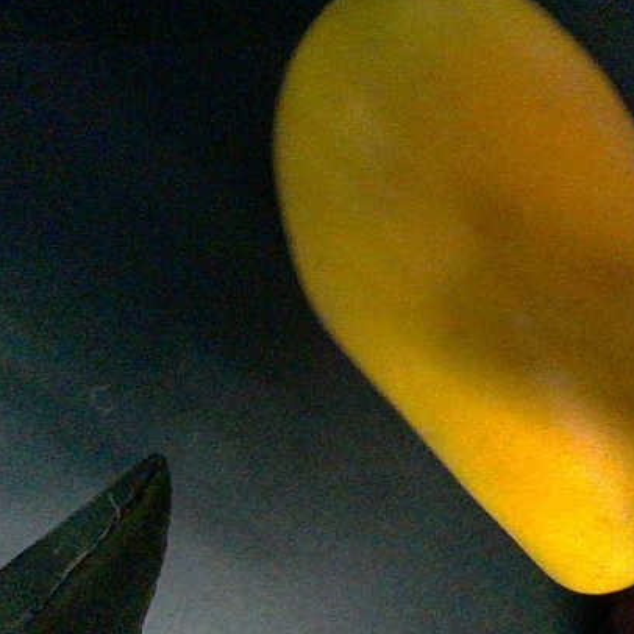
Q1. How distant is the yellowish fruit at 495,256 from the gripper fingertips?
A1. Around 4 cm.

